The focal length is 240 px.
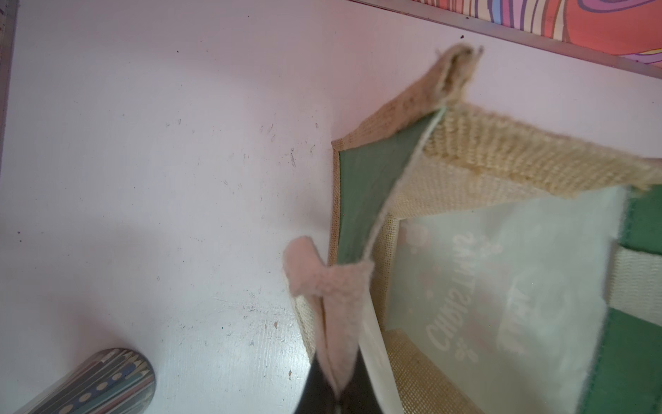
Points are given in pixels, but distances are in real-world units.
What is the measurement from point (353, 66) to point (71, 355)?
0.461 metres

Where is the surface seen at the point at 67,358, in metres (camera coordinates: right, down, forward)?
(-0.292, 0.157, 0.268)

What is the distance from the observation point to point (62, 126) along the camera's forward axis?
0.267m

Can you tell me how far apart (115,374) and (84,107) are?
0.893 feet

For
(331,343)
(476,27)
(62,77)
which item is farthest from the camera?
(476,27)

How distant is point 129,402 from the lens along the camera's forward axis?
24.6 centimetres

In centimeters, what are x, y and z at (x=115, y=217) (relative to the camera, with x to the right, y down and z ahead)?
(-24.5, 1.1, 27.4)

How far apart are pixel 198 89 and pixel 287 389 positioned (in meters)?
0.366

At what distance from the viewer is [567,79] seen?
0.370m

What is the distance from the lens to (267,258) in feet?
0.983

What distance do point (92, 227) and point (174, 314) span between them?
0.129 meters

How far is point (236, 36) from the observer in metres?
0.294

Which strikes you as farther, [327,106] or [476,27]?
[476,27]

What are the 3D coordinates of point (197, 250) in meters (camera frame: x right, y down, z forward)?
(-0.160, 0.048, 0.287)

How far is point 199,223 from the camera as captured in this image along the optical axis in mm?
288

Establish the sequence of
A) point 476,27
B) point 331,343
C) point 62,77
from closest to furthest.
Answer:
point 331,343 → point 62,77 → point 476,27

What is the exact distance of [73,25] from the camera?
10.56 inches

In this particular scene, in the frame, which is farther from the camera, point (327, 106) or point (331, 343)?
point (327, 106)

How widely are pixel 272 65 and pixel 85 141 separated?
0.228 metres

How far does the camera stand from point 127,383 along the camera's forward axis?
24.8 centimetres

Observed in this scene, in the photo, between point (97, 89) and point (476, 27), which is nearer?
point (97, 89)

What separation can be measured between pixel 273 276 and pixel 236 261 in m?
0.048

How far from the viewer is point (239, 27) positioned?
295mm
